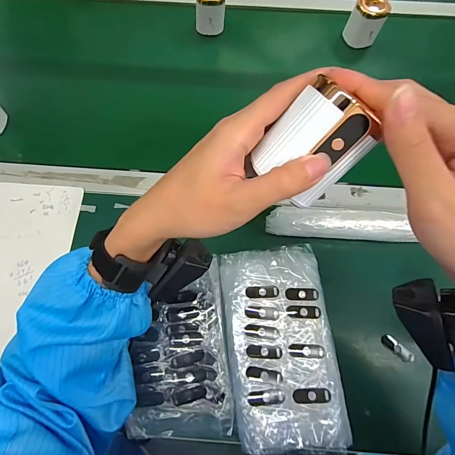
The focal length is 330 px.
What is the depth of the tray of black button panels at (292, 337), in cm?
40.1
